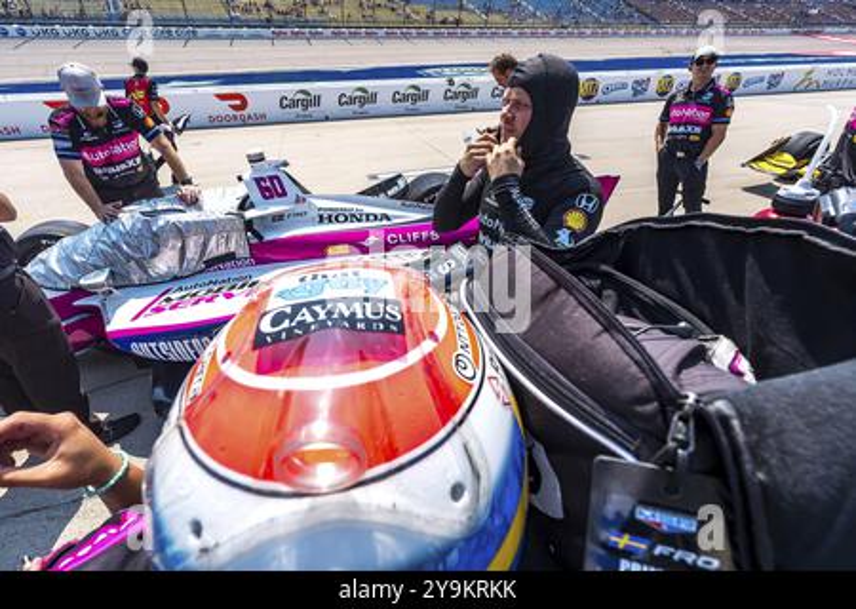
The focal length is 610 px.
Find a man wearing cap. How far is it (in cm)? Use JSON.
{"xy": [691, 134], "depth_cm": 482.6}
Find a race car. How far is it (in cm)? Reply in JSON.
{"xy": [219, 255], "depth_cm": 355.5}
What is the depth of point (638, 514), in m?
1.199
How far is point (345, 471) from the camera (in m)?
1.199
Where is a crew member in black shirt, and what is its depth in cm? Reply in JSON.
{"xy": [525, 166], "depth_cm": 253.3}
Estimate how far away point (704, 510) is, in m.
1.150
